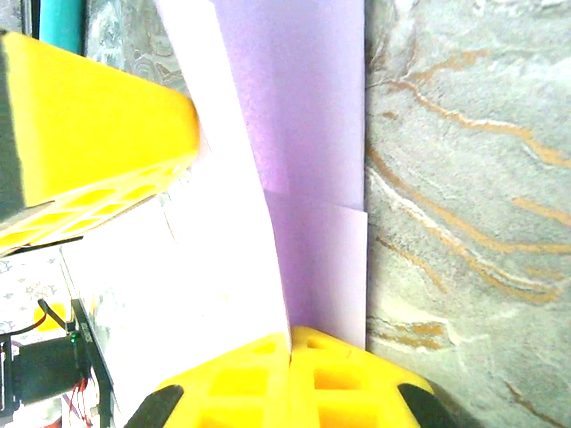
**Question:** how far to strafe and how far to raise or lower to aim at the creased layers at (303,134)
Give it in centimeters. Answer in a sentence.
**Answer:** Lining up the fingers on the creased layers at (303,134) means moving them 0.3 centimetres to the right and 5.2 centimetres up.

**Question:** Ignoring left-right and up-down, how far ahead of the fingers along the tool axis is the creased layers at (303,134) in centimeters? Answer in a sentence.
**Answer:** The approach-axis offset between the TCP and the creased layers at (303,134) is 2.0 centimetres.

